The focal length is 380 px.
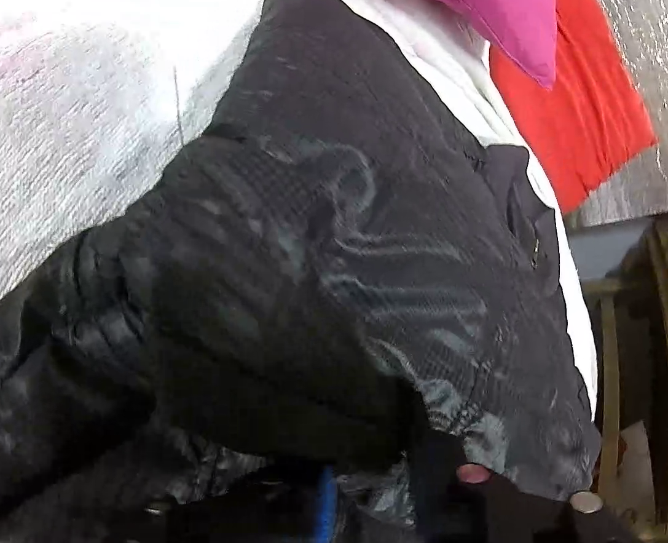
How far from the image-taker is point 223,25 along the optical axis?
0.13 meters

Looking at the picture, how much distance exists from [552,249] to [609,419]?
2.165ft

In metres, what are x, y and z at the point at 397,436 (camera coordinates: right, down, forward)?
(0.018, 0.049, 0.103)

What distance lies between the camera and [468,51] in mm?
323

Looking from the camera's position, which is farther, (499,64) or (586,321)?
(586,321)

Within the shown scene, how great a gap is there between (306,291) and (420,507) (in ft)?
0.19

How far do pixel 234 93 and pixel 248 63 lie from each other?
0.071ft

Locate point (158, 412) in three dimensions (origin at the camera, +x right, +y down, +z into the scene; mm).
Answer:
(-44, 33, 81)

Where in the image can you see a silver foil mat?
(667, 67)

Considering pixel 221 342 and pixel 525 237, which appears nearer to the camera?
pixel 221 342

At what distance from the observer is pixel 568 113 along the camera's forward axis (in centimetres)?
51.9

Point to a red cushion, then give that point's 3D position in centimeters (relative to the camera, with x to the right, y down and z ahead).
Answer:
(581, 92), at (42.9, -33.4, 50.9)

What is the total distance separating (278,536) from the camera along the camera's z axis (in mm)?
59

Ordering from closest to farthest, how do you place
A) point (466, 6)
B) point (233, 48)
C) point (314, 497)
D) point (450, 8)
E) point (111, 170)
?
point (314, 497)
point (111, 170)
point (233, 48)
point (466, 6)
point (450, 8)

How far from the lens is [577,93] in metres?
0.51

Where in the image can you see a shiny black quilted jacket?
[304,252]

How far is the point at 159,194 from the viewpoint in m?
0.08

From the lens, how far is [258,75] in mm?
118

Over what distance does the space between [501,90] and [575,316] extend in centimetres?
37.7

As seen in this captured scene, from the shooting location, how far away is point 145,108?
4.16 inches
